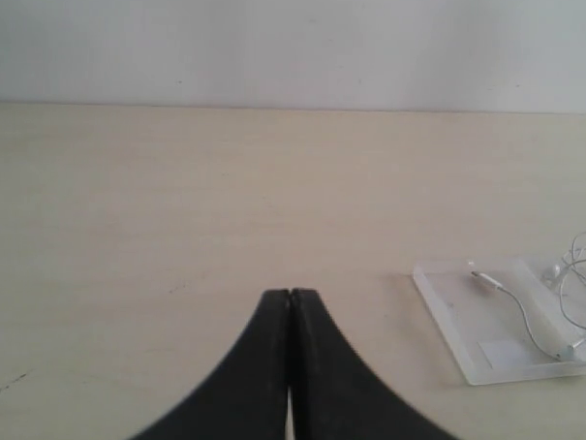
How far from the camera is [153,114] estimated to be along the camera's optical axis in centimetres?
61.3

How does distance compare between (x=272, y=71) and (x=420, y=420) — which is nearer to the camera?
(x=420, y=420)

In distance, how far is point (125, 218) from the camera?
0.43 meters

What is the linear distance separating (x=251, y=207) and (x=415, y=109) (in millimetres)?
359

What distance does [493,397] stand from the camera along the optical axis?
1.056 ft

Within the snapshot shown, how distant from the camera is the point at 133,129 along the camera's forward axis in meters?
0.57

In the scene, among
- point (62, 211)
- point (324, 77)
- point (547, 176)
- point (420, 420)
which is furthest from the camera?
point (324, 77)

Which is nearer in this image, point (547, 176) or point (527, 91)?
point (547, 176)

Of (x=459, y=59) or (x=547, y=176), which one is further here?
(x=459, y=59)

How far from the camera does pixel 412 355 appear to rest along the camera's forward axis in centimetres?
34.3

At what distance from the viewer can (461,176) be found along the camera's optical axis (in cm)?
55.8

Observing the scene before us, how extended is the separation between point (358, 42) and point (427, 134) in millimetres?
154

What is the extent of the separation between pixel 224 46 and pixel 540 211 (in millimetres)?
419

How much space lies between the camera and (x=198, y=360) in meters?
0.32

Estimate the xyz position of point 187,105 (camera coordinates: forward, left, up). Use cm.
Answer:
(64.3, 14.4, 15.7)

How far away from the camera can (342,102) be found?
678 mm

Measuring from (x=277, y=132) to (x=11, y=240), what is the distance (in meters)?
0.33

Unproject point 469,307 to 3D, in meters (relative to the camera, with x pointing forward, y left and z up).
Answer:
(0.386, -0.140, -0.069)

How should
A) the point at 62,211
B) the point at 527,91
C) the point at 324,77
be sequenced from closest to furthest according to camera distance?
1. the point at 62,211
2. the point at 324,77
3. the point at 527,91

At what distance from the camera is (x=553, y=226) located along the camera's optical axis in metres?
0.49

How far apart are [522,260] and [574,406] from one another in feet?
0.49

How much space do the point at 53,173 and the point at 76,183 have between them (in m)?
0.03

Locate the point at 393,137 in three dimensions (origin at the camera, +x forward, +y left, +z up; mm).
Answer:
(628, -133, 110)
